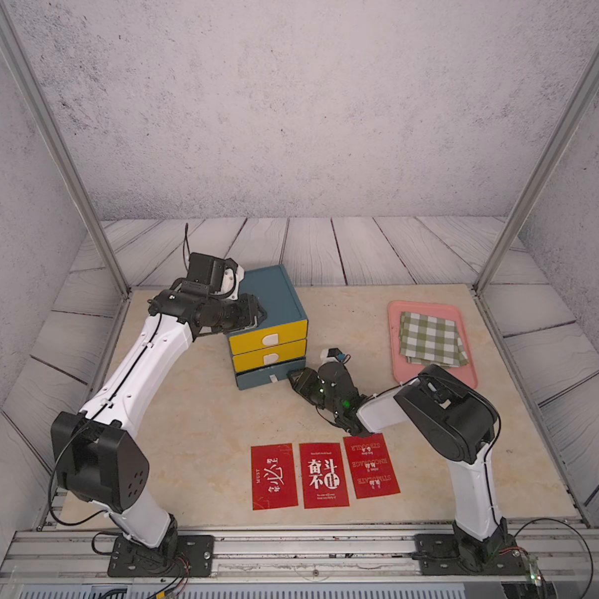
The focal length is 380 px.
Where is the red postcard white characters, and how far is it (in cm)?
(323, 476), 84.8 cm
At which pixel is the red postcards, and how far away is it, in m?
(371, 470), 0.856 m
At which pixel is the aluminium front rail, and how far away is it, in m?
(54, 556), 0.759 m
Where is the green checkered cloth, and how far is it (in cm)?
(425, 340), 108.1 cm
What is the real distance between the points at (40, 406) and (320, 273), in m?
0.85
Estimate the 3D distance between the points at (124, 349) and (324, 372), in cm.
61.6
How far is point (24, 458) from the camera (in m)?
0.80
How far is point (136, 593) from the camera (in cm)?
70.9
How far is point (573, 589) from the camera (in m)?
0.71
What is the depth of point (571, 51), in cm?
77.9
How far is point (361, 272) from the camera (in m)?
1.24
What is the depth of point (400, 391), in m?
0.60
